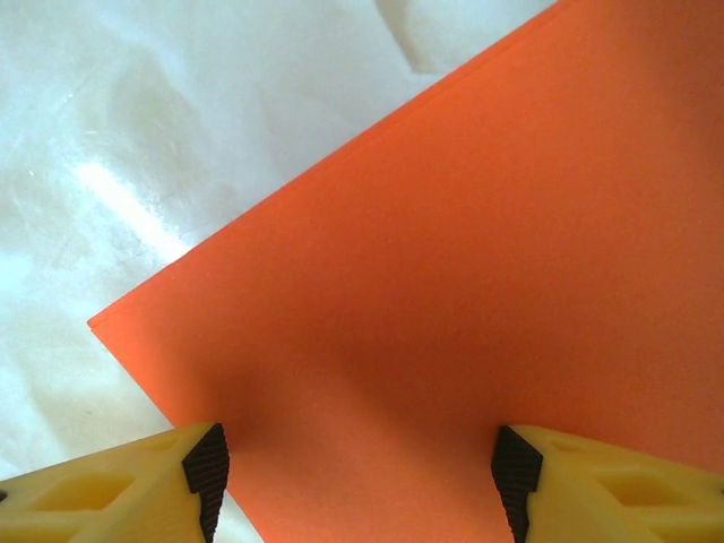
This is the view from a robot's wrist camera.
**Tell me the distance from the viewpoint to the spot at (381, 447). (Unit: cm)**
9.5cm

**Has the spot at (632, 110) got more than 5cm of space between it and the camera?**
yep

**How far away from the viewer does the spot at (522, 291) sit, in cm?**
8.3cm

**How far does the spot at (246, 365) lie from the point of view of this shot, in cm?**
9.1cm

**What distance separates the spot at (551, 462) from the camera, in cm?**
7.1cm

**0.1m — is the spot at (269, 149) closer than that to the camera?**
yep

